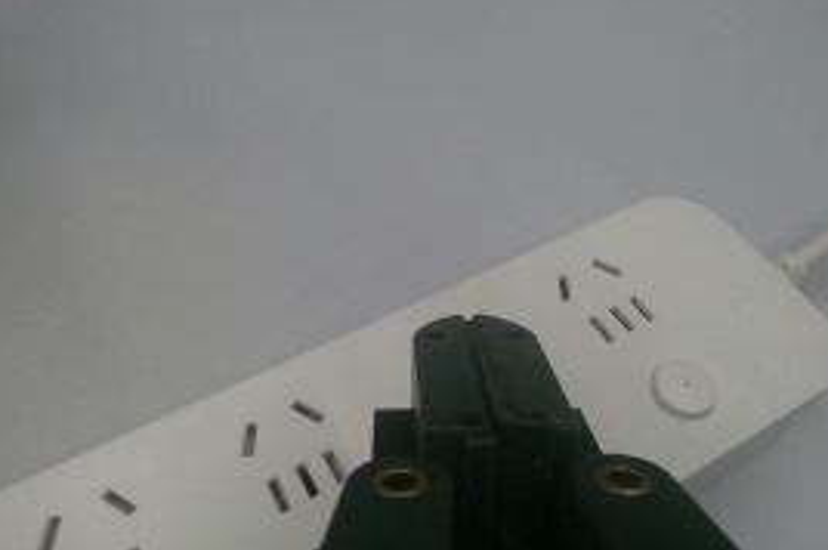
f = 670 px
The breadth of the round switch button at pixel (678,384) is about 1.4 cm.
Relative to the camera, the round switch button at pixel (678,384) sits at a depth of 15.2 cm.
